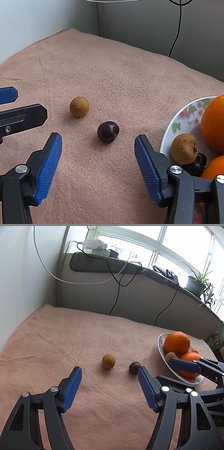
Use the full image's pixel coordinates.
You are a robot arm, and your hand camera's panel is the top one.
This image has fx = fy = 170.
What's the actual width across the dark purple plum near [108, 132]?
=> 0.9 inches
Which is at a greater distance from the camera, the white floral ceramic plate near [182, 113] or the peach towel-covered bench near [122, 76]?
a. the peach towel-covered bench
b. the white floral ceramic plate
=> a
To grasp the small round tan-brown fruit near [79, 106], what opening width is needed?
a. 5.1 inches
b. 1.0 inches
c. 3.0 inches
d. 1.7 inches
=> b
Could you check which is nearer to the camera, the dark purple plum near [108, 132] or the small round tan-brown fruit near [79, 106]?
a. the dark purple plum
b. the small round tan-brown fruit
=> a
